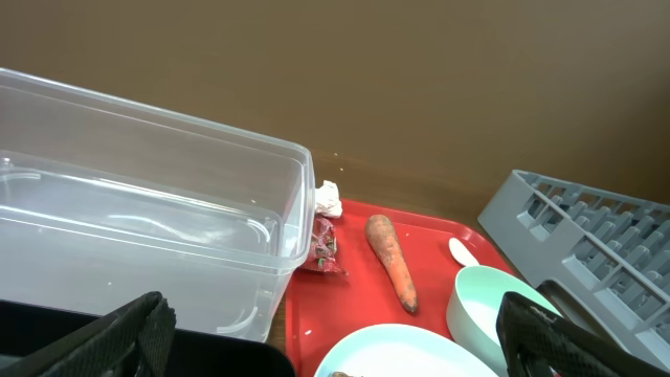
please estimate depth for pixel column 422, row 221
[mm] That's 494 mm.
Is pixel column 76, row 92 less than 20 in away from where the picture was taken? Yes
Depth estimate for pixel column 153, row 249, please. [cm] Looks like 19.2 cm.
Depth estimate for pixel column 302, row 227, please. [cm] That's 25.4 cm.
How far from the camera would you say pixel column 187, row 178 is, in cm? Around 36.9 cm.
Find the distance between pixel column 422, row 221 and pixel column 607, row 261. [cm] 21.6 cm or so.
